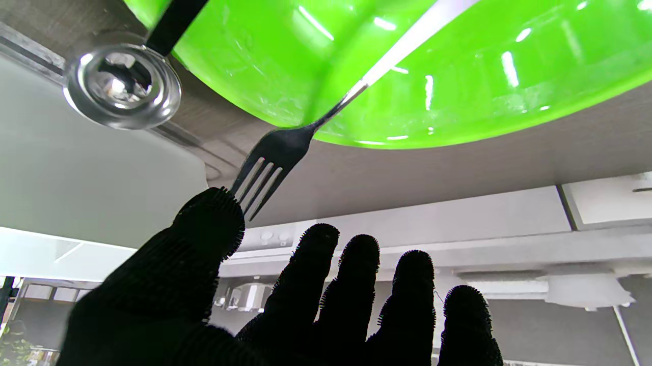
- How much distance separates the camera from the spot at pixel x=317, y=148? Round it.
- Around 25 cm.
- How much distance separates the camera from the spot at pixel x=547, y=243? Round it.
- Around 29 cm.
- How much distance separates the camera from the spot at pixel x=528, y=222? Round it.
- Around 31 cm.
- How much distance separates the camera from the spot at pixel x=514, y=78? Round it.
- Around 12 cm.
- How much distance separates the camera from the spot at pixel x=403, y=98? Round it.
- Around 13 cm.
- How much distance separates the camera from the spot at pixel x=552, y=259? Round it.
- Around 28 cm.
